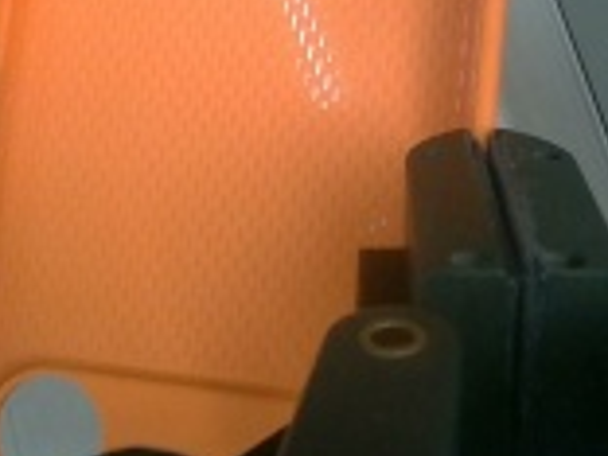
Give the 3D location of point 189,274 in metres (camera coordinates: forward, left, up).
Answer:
(0.104, 0.013, -0.005)

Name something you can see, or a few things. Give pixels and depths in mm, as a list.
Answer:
- case (224, 29): 104 mm

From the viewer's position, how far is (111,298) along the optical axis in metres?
0.11

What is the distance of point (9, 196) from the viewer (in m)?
0.11

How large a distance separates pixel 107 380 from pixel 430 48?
55mm

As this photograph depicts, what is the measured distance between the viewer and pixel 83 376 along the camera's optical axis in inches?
4.22

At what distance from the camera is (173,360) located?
0.343 ft

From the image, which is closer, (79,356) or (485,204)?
(485,204)

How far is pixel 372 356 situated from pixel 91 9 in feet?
0.21

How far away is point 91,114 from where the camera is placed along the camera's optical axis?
10.8cm

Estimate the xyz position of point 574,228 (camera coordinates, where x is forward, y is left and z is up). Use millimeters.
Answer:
(78, -26, 0)

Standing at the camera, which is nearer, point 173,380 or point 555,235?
point 555,235

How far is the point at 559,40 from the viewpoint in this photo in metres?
0.22

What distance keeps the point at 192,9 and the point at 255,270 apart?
0.03 m

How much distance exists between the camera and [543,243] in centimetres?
7.6

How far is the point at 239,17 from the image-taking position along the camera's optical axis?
104 millimetres
